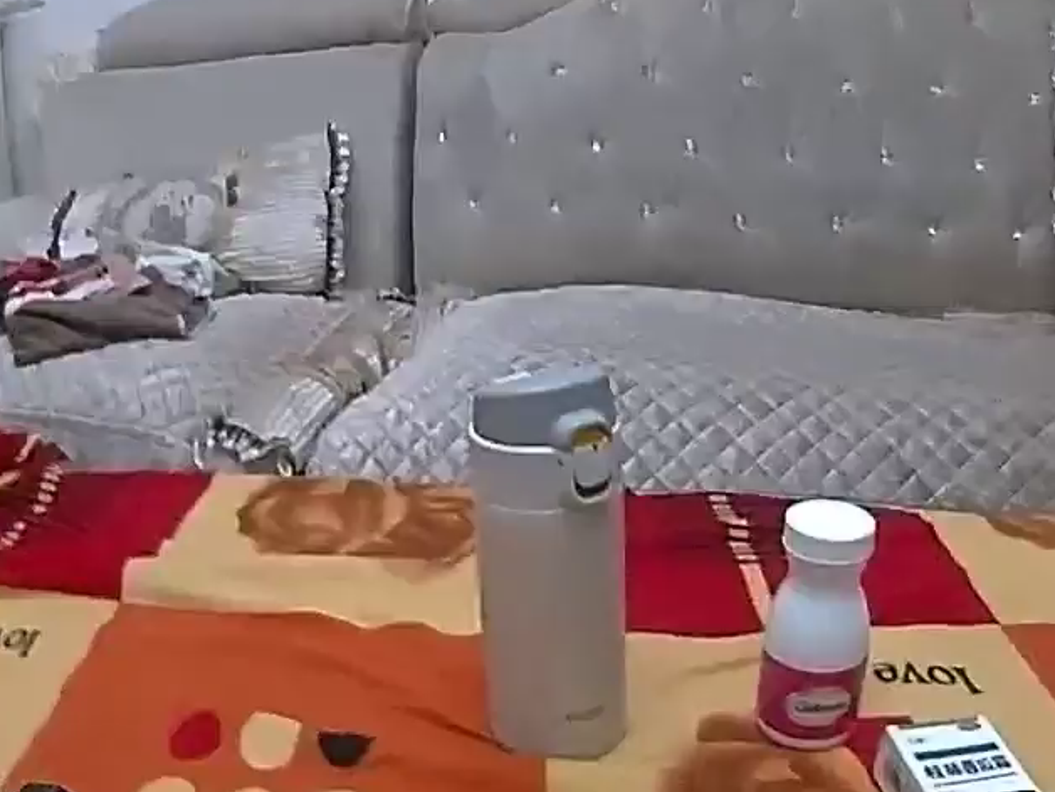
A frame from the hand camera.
Query: Of right or left, which half of the picture lacks the white pill bottle at (818, 623)?
Result: left
Query: Which direction of camera yaw, right or left, would bring the white pill bottle at (818, 623) closer to the middle of the image?
Result: right
